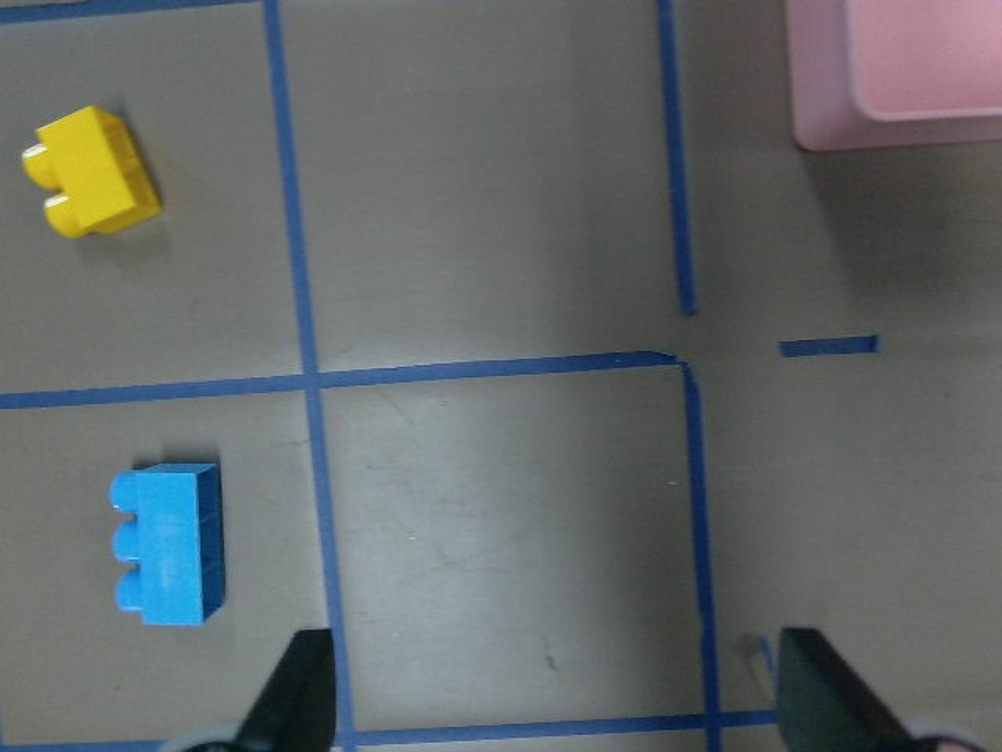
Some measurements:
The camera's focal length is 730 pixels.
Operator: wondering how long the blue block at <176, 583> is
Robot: 3.9 inches
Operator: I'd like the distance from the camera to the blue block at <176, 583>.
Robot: 17.8 inches
